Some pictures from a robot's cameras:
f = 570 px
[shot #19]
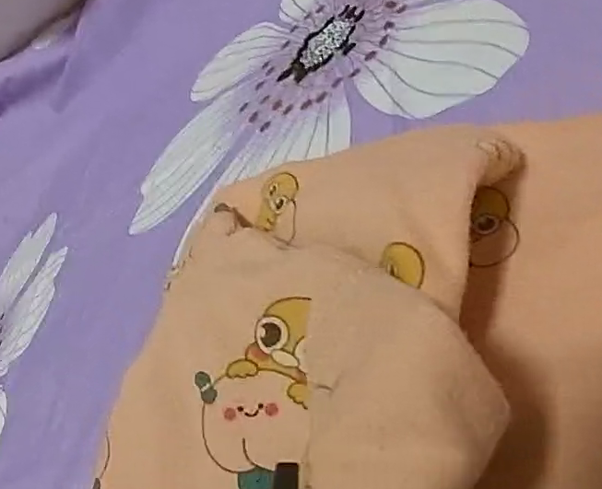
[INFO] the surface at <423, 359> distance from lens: 9.2 centimetres
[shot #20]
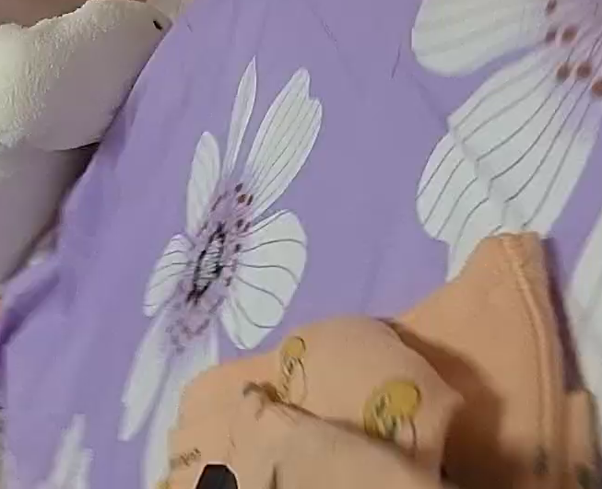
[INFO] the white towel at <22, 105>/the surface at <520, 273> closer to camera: the surface at <520, 273>
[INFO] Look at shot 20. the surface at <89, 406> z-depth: 46.2 centimetres
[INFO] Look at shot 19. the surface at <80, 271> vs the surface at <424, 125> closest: the surface at <424, 125>
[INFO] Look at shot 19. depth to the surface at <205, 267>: 16.5 centimetres
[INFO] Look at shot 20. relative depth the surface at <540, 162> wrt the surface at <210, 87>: -26.8 centimetres
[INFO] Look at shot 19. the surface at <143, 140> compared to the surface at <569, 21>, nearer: the surface at <569, 21>
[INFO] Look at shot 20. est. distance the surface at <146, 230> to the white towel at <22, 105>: 15.9 centimetres
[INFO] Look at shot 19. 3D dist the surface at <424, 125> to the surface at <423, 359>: 11.7 centimetres
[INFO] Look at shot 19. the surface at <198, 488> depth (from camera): 13.1 centimetres
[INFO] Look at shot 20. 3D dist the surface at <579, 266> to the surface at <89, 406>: 44.6 centimetres
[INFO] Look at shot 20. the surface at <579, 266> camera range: 12.2 centimetres
